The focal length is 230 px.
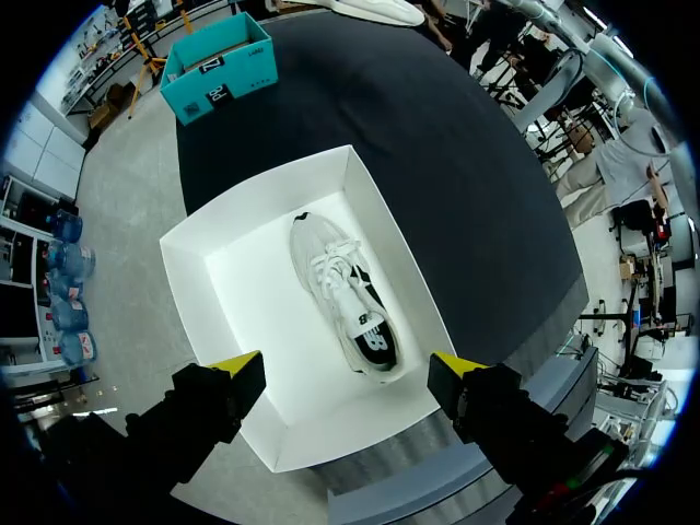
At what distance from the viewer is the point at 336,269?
0.325 meters

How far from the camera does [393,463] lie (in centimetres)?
36.6

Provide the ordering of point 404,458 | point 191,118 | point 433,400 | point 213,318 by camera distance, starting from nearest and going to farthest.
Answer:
point 433,400, point 213,318, point 404,458, point 191,118

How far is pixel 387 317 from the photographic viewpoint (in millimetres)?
317

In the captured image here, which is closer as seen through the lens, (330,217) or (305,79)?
(330,217)

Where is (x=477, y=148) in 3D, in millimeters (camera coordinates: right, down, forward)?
(340, -314, 478)

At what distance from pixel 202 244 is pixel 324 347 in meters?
0.275

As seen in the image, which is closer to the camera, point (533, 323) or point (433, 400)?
point (433, 400)

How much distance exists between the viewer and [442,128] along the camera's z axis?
1.556ft

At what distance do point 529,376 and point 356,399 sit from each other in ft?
1.542

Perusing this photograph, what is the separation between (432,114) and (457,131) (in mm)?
80

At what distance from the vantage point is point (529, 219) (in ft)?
1.539

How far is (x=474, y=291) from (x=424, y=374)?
19.8cm

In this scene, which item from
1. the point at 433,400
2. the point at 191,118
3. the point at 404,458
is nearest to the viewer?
the point at 433,400

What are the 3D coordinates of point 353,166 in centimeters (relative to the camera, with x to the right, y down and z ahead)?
(0.8, -14.7, 31.5)

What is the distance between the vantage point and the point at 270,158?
42.4 cm

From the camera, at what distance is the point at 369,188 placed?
0.997ft

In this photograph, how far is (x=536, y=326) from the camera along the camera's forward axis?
43.4cm

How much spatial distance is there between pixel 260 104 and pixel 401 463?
35.91 inches

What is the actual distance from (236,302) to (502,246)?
57.2 centimetres

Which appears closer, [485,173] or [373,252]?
[373,252]

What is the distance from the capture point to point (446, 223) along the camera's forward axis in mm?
438

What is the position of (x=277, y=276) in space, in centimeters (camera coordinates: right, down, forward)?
(-12.4, 1.5, 39.3)
